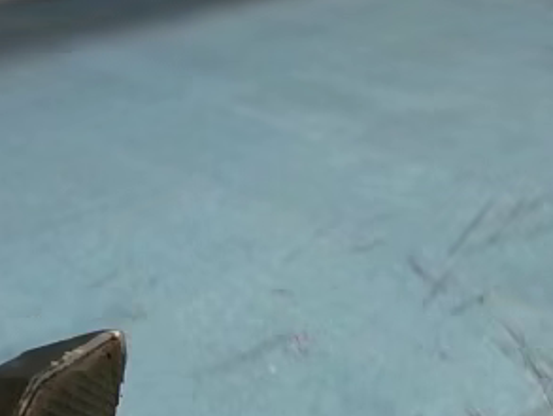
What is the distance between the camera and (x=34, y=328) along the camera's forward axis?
0.22 metres

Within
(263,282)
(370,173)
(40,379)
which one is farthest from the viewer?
(370,173)

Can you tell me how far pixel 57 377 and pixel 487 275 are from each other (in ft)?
0.61

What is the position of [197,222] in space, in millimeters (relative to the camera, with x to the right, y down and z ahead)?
(-29, 6, 281)

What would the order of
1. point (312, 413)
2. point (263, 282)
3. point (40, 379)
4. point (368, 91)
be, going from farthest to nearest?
1. point (368, 91)
2. point (263, 282)
3. point (312, 413)
4. point (40, 379)

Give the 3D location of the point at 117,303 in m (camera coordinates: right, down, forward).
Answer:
(-0.048, 0.030, 0.229)

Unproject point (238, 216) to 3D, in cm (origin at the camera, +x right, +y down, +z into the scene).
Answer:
(-1.4, 0.4, 28.6)

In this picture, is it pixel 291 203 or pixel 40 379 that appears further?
pixel 291 203

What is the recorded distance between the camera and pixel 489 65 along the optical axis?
0.48m

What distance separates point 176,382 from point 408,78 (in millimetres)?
308

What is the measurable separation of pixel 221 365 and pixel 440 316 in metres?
0.07

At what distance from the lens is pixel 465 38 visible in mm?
547

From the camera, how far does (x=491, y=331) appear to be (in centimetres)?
21.2

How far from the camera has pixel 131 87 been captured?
17.27 inches

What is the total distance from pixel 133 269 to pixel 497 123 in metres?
0.22

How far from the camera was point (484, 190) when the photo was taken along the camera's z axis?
308mm

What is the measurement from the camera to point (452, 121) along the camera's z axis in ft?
1.27

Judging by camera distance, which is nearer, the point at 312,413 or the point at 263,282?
the point at 312,413

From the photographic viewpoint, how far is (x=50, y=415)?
79 mm

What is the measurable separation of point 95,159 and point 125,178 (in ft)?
0.09

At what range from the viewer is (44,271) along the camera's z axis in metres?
0.25

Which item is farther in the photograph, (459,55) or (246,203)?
(459,55)

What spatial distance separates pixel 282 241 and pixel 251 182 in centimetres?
5.5
